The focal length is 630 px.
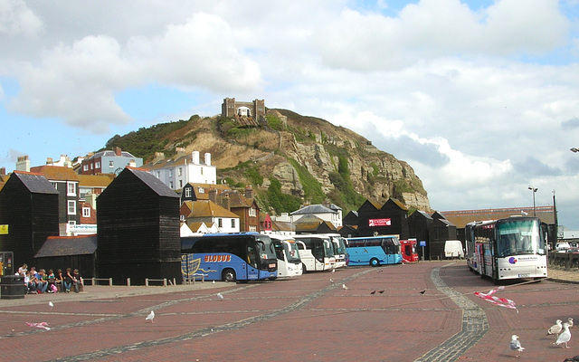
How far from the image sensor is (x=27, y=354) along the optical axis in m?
12.6

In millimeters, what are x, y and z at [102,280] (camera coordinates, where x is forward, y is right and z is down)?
(37406, -11072, 5871)

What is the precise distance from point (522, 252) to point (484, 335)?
15.8m

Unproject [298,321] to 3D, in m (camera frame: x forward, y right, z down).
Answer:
(17.30, 0.26, 3.86)

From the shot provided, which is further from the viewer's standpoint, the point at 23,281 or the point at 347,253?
the point at 347,253

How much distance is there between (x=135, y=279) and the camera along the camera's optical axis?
36625 mm

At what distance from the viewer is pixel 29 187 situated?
37906 millimetres

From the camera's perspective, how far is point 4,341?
47.4ft

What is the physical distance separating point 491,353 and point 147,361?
6209mm

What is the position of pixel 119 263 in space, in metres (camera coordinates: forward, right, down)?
(37.16, -9.99, 4.87)

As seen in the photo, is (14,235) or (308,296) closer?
(308,296)

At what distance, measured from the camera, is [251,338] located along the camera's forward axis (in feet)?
46.6

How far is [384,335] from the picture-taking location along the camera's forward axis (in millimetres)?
14195

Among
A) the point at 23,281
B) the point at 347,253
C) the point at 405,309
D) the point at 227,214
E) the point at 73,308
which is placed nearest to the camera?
the point at 405,309

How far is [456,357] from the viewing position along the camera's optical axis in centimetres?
1110

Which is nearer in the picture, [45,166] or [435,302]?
[435,302]

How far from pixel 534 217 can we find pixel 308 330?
56.7ft

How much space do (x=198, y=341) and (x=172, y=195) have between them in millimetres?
23958

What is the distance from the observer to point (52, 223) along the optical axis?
38812 mm

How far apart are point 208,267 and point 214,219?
35.1 meters

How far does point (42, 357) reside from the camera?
1205cm

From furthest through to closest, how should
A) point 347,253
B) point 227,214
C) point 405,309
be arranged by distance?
1. point 227,214
2. point 347,253
3. point 405,309

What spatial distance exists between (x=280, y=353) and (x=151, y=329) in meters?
5.34
